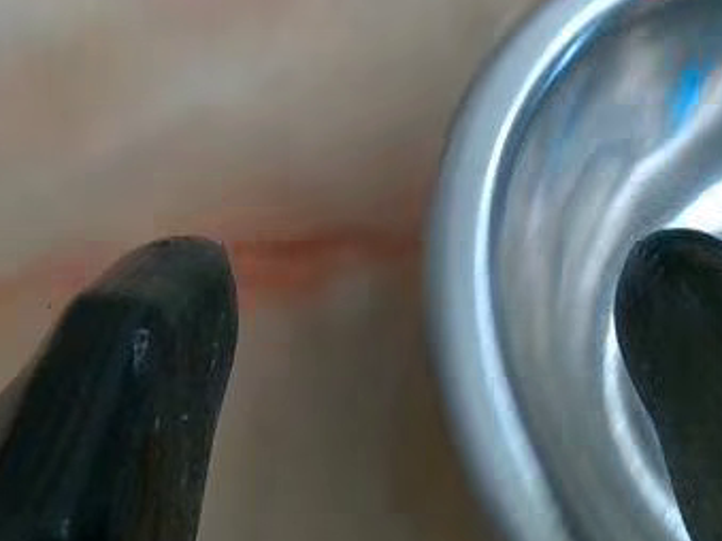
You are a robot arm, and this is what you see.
**From the camera, how far is point column 499, row 384?
Options: 9.9 cm | 17.7 cm**
9.9 cm

**Depth of point column 456, row 329 from the viewer?
Options: 10.2 cm | 5.6 cm**
10.2 cm

**How far into the scene is point column 280, row 275, counting from the camera?
Options: 16.2 cm | 7.8 cm**
16.2 cm

**camera to point column 720, row 350 distance pls
Options: 13.0 cm | 21.3 cm | 34.9 cm | 7.9 cm**
7.9 cm

**Give me the depth of point column 469, row 441.
Options: 17.8 cm | 9.7 cm**
9.7 cm

**How far off is point column 720, row 350 from point column 473, row 407?
Options: 2.9 cm | 5.5 cm**
2.9 cm

**How far is point column 473, row 407 from where the picture was taken?
Options: 9.8 cm | 6.5 cm**
9.8 cm

